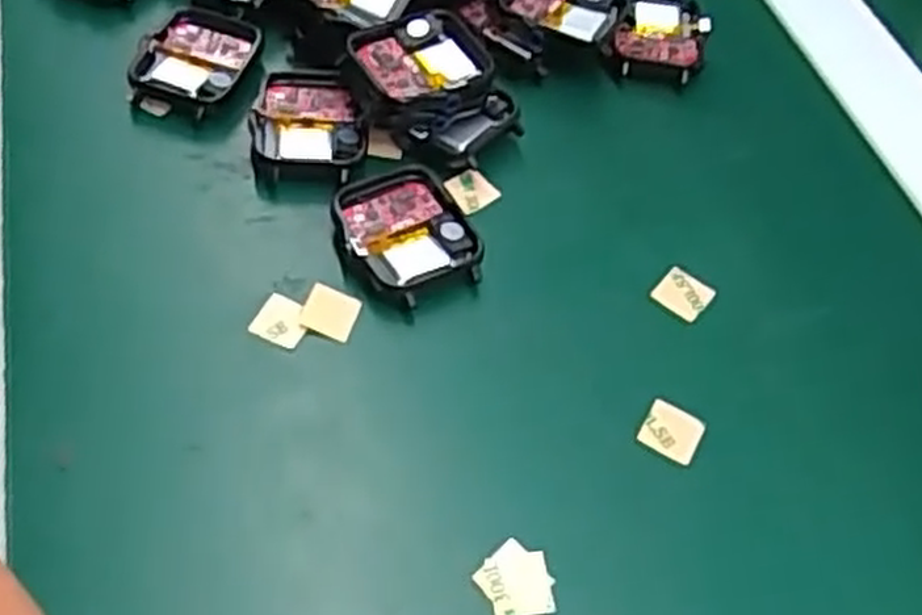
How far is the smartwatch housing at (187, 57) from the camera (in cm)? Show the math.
Edge pixels: (131, 63), (255, 63)
True size ≈ 4.3 cm
Size in pixels = 255 - 131 = 124 px
Focal length ≈ 1000 px
Distance = focal length · true size / size in pixels = 1000 · 4.3 / 124 = 34.7 cm
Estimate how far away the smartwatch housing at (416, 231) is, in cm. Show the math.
Edge pixels: (356, 181), (409, 312)
True size ≈ 4.4 cm
Size in pixels = √((409 - 356)² + (312 - 181)²) = 141 px
Distance = focal length · true size / size in pixels = 1000 · 4.4 / 141 = 31.2 cm
